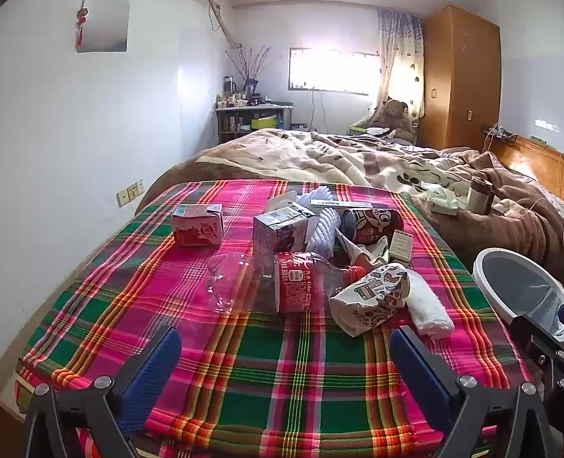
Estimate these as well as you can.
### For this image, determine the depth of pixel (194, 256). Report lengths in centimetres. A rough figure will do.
33

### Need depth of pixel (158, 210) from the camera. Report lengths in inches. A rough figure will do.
18

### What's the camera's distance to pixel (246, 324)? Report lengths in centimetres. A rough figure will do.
23

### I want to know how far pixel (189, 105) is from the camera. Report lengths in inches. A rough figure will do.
72

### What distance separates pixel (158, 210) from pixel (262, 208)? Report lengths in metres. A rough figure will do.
0.21

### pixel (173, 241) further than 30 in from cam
No.

